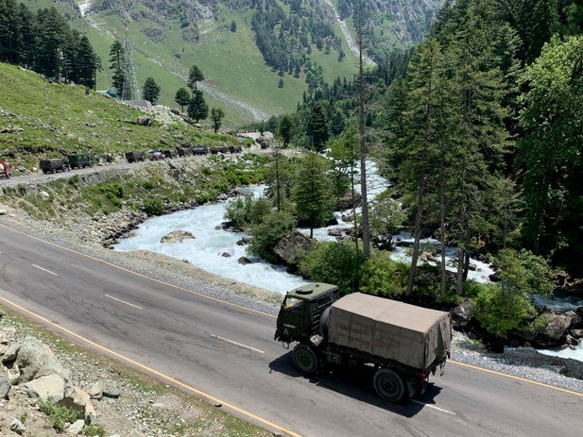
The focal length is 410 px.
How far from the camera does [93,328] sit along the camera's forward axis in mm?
19758

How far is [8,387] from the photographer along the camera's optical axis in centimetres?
1066

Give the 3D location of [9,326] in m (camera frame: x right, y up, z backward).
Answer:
(-12.43, -4.75, -17.72)

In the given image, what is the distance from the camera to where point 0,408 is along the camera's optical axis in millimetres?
9638

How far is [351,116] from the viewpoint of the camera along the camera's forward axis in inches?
1164

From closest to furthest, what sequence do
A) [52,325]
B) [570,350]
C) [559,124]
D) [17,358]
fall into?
[17,358] < [52,325] < [570,350] < [559,124]

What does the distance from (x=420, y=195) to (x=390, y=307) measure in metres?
16.0

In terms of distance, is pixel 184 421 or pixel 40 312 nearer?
pixel 184 421

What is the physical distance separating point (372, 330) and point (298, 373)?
13.4ft

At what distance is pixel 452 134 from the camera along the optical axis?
2830 cm

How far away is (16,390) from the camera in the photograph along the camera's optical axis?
11143mm

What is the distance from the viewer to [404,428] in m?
13.5

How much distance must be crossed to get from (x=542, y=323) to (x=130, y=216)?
4867 centimetres

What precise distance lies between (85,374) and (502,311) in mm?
24059

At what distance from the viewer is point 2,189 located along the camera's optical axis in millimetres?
43656

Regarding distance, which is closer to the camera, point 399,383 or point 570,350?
point 399,383

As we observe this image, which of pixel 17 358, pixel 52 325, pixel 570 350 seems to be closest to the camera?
pixel 17 358

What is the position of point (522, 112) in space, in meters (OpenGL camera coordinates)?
(18.71, 8.57, -34.30)

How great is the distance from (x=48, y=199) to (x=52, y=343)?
3593 centimetres

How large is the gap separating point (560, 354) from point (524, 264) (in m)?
5.97

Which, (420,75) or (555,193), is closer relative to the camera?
(420,75)

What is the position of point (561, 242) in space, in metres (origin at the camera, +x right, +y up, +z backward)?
(22.76, -1.99, -35.89)

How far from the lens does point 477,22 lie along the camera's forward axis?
53914mm
